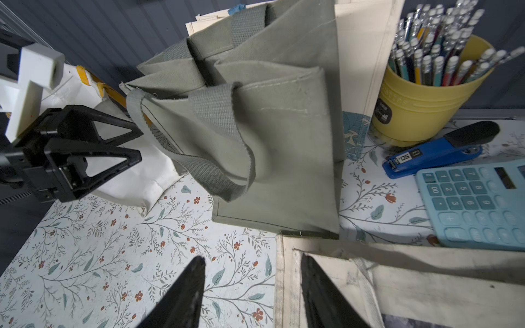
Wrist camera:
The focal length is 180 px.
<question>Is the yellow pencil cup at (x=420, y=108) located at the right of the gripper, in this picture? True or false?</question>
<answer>True.</answer>
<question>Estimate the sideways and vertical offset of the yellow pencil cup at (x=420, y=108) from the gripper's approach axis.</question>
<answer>Right 24.0 cm, up 3.3 cm.</answer>
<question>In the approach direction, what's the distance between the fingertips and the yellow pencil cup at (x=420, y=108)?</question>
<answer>21.0 cm.</answer>
